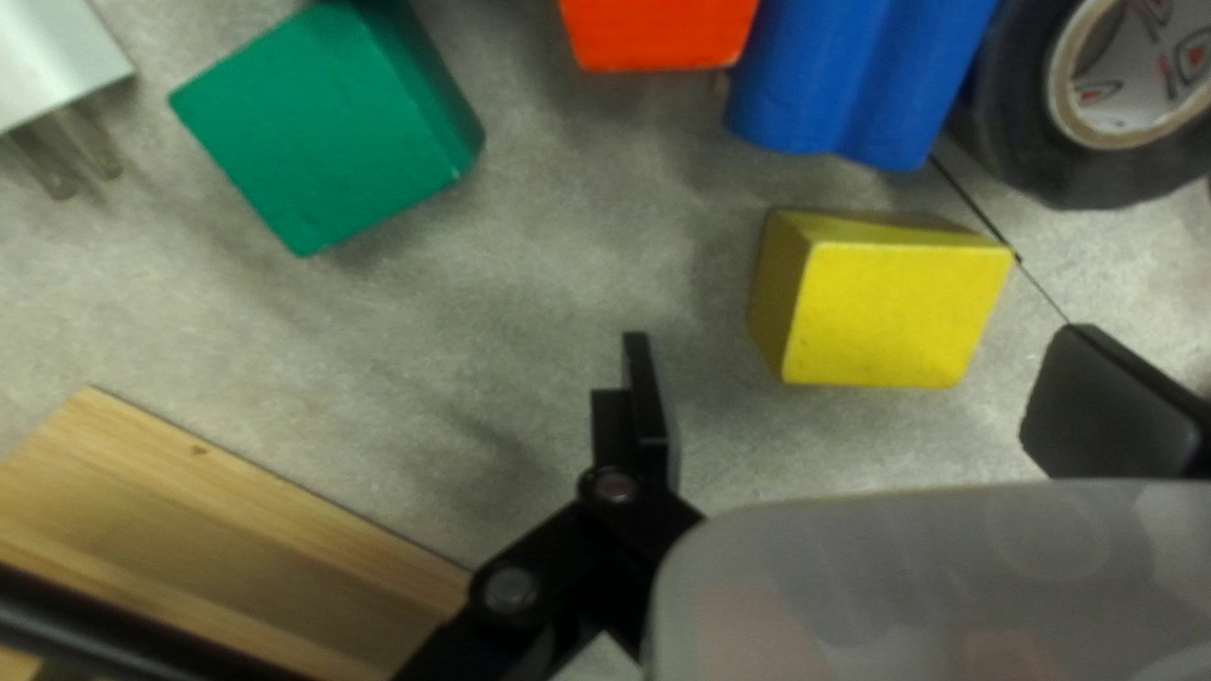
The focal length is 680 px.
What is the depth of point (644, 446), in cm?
11.1
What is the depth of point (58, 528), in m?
0.16
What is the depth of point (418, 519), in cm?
22.1
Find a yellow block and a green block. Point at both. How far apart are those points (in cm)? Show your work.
Yellow block: pixel (896, 309), depth ≈ 13.7 cm
Green block: pixel (323, 125), depth ≈ 12.0 cm
Difference in the image plane ≈ 11.3 cm
Depth difference = 13.7 - 12.0 = 1.7 cm
Total distance = √(difference in the image plane² + depth difference²) = √(11.3² + 1.7²) = 11.4 cm
